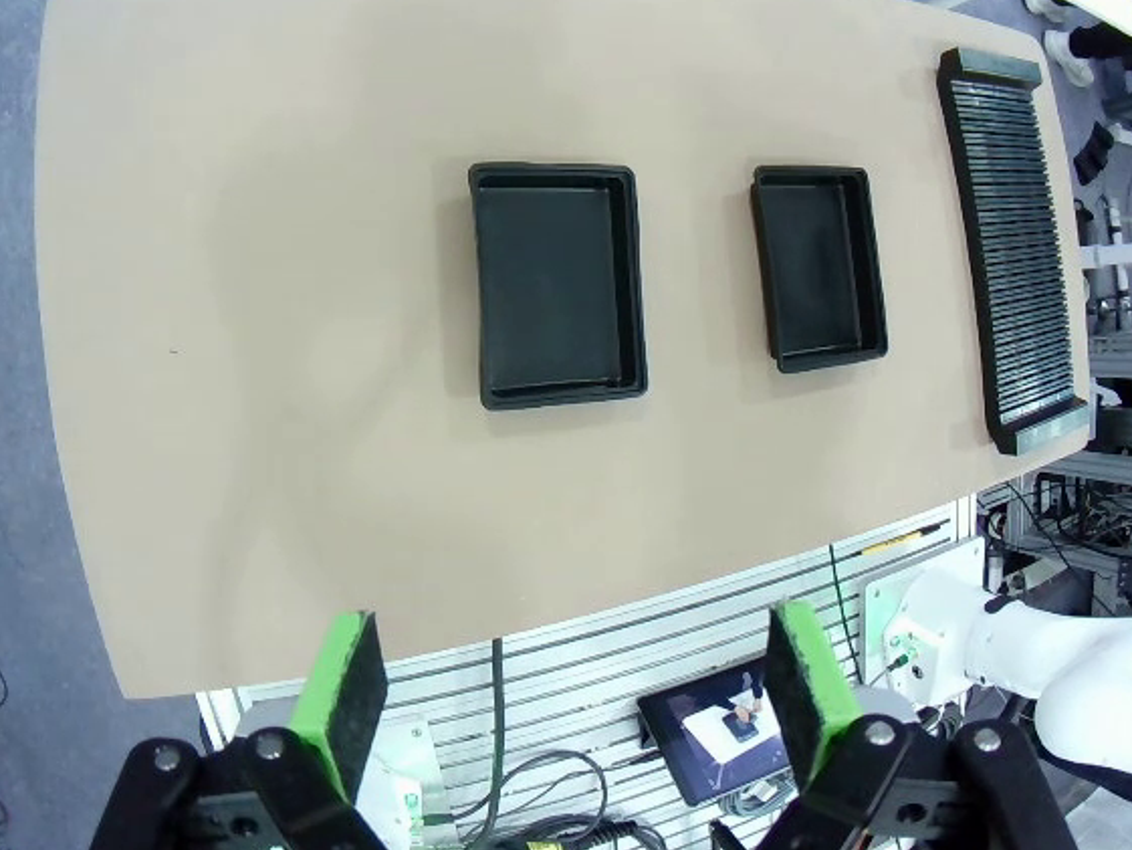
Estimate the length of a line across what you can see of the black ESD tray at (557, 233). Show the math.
True span ≈ 19.0 cm
Edge pixels: (553, 166), (564, 402)
Apparent span = √((564 - 553)² + (402 - 166)²) = 236 px
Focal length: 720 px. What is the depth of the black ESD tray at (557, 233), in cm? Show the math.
Depth = focal length × true span / apparent span = 720 × 19.0 / 236 = 58.0 cm
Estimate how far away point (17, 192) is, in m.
1.10
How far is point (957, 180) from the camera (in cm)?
73.7
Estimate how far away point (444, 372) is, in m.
0.56
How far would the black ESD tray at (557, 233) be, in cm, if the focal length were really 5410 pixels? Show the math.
Depth = focal length × true span / apparent span = 5410 × 19.0 / 236 = 435.6 cm
